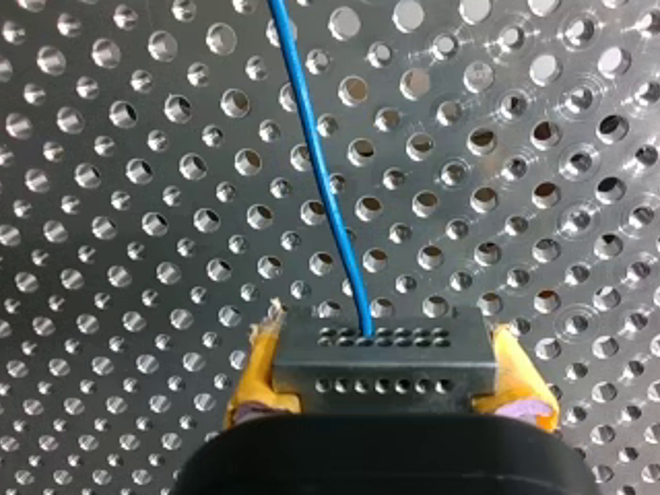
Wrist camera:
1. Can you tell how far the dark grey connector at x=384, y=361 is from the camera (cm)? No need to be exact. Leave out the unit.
11
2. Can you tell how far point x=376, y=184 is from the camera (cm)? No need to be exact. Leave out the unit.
21
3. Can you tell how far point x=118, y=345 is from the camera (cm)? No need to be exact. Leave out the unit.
26
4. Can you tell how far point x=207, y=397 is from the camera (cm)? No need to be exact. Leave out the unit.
27
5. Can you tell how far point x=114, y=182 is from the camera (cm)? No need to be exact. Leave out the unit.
23
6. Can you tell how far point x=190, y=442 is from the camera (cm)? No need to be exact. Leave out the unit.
28
